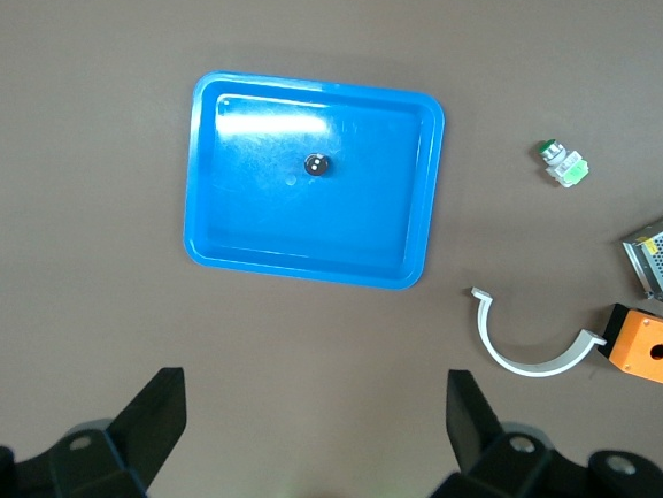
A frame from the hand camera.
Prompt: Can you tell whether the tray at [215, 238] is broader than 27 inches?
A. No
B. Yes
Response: A.

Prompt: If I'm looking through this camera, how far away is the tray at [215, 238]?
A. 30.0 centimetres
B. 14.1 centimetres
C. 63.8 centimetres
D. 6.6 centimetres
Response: C.

